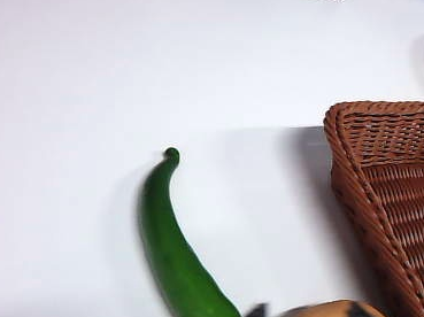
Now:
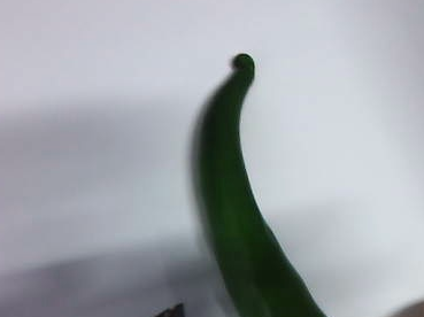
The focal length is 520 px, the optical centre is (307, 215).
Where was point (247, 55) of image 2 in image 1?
[174, 148]
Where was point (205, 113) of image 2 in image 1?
[144, 183]
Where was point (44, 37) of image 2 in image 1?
[34, 132]
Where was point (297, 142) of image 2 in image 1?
[209, 205]
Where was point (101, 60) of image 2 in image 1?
[73, 147]
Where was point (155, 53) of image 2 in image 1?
[110, 145]
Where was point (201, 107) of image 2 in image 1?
[142, 179]
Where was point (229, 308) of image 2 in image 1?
[161, 310]
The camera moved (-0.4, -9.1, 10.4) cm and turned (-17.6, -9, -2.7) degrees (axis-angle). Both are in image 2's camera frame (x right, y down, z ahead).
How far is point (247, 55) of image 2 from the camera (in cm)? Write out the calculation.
In image 1: (174, 148)
Lens distortion: small
With the camera's turn undone = (174, 148) rotated by (17.6, 9, 2.7) degrees = (258, -27)
Parallax in y = -27 - 55 = -82 px
Pixels from centre = -27 - 215 = -242 px
Depth = (focal length · move down - pixels from centre · move ahead) / parallax = (520 · (-9.1) - (-242) · 10.4) / (-82) = (-4732 - (-2516.8)) / (-82) = -2215.2 / (-82) = 27.0 cm
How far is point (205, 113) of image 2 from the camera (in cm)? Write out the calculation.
In image 1: (144, 183)
Lens distortion: small
With the camera's turn undone = (144, 183) rotated by (17.6, 9, 2.7) degrees = (228, 12)
Parallax in y = 12 - 113 = -101 px
Pixels from centre = 12 - 215 = -203 px
Depth = (focal length · move down - pixels from centre · move ahead) / parallax = (520 · (-9.1) - (-203) · 10.4) / (-101) = (-4732 - (-2111.2)) / (-101) = -2620.8 / (-101) = 25.9 cm
